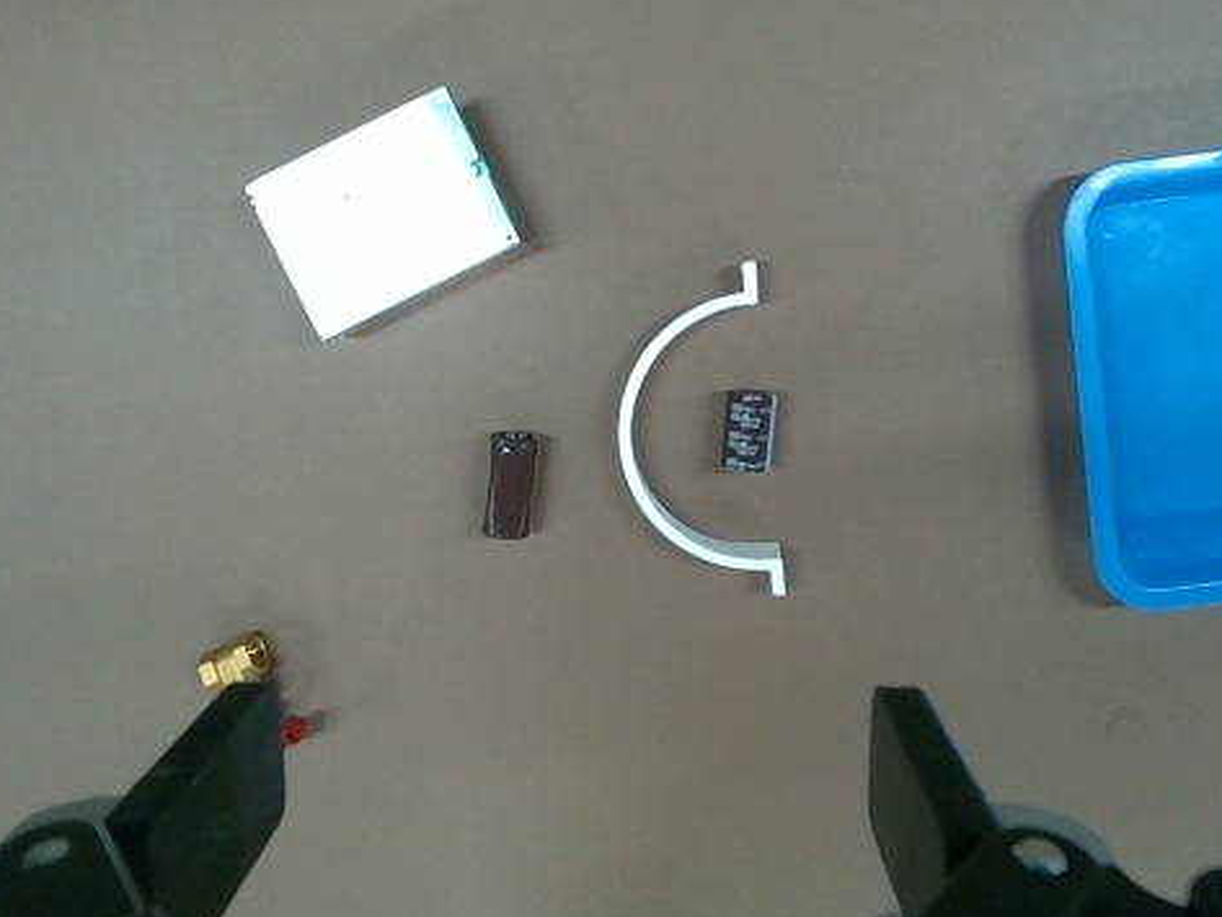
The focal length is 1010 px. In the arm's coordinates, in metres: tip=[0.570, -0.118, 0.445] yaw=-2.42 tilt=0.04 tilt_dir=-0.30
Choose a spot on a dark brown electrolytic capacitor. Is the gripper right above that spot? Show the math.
Dark brown electrolytic capacitor: at (512, 473)
Going straight down, the gripper lands at: (639, 424)
Offset right in the picture ≈ -0.075 m
Offset up in the picture ≈ -0.026 m
Picture right, in the arm's axes = (cos(yaw), sin(yaw)) = (cos(-2.42), sin(-2.42)) = (-0.751, -0.661)
Picture up, in the arm's axes = (-sin(yaw), cos(yaw)) = (0.661, -0.751)
Move = offset right × picture right + offset up × picture up = -0.075 × (-0.751, -0.661) + (-0.026) × (0.661, -0.751) = (0.039, 0.069) m
New position = tip + move = (0.570, -0.118) + (0.039, 0.069) = (0.609, -0.049) m
Distance to move = √(0.039² + 0.069²) = 0.079 m
Lined up (within 0.02 m)? 0.079 ≥ 0.02, so no
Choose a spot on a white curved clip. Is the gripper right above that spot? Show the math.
White curved clip: at (742, 556)
Going straight down, the gripper lands at: (639, 424)
Offset right in the picture ≈ 0.061 m
Offset up in the picture ≈ -0.079 m
Picture right, in the arm's axes = (cos(yaw), sin(yaw)) = (cos(-2.42), sin(-2.42)) = (-0.751, -0.661)
Picture up, in the arm's axes = (-sin(yaw), cos(yaw)) = (0.661, -0.751)
Move = offset right × picture right + offset up × picture up = 0.061 × (-0.751, -0.661) + (-0.079) × (0.661, -0.751) = (-0.098, 0.019) m
New position = tip + move = (0.570, -0.118) + (-0.098, 0.019) = (0.472, -0.099) m
Distance to move = √((-0.098)² + 0.019²) = 0.100 m
Lined up (within 0.02 m)? 0.100 ≥ 0.02, so no
